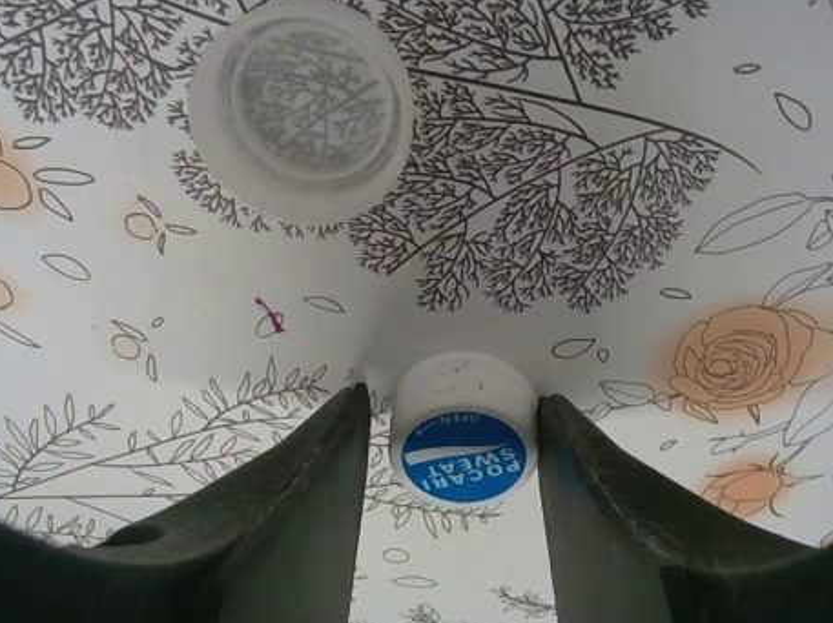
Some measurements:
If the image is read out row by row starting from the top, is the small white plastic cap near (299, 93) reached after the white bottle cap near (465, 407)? no
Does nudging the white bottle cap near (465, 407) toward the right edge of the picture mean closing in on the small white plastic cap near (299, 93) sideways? no
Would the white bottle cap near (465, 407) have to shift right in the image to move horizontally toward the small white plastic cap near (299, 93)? no
